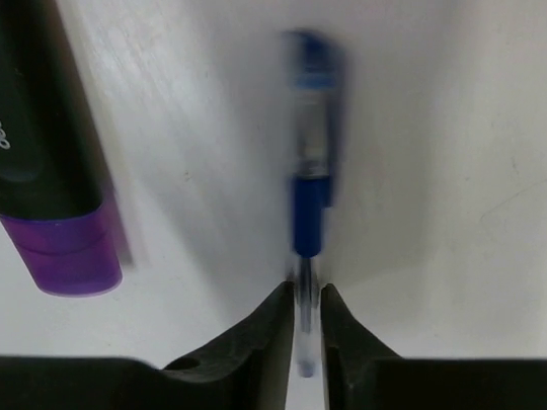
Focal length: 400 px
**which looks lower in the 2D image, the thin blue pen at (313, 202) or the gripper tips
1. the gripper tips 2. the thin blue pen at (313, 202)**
1

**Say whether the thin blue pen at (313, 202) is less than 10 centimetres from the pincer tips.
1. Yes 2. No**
1

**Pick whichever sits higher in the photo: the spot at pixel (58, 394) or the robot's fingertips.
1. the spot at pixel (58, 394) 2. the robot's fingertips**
2

